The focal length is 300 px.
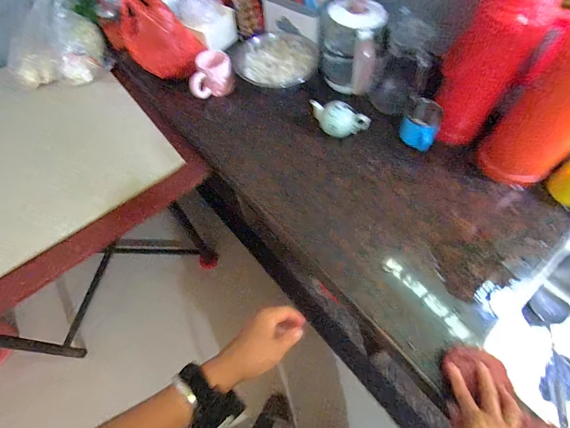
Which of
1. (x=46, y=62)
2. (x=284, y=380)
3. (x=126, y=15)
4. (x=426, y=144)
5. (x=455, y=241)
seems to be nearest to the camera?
(x=455, y=241)

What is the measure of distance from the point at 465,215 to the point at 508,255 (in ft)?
0.35

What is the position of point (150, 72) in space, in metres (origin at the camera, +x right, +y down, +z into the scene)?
(-0.392, -0.413, 0.889)

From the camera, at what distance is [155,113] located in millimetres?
976

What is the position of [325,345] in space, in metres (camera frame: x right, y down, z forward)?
(0.167, 0.546, 1.267)

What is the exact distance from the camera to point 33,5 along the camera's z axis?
85.9 cm

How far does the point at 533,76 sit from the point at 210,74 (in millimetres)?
732

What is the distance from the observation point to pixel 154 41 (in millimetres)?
826

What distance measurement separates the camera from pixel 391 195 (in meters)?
0.68

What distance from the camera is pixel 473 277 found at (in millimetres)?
593

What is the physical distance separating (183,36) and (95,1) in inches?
13.82

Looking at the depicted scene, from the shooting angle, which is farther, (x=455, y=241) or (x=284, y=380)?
(x=284, y=380)

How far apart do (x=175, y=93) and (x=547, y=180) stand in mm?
970

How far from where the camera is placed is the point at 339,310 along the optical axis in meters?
1.21

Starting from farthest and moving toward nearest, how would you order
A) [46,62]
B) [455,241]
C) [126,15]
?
[46,62], [126,15], [455,241]

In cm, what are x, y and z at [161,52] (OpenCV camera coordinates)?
(-34.5, -45.1, 84.9)

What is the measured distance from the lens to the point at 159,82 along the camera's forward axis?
930 mm

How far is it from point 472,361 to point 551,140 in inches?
17.78

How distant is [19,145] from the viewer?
40.43 inches

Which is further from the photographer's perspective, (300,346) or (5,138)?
(300,346)

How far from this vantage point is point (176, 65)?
0.88 m

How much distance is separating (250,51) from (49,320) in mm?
1343

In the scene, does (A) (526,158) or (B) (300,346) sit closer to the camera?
(A) (526,158)
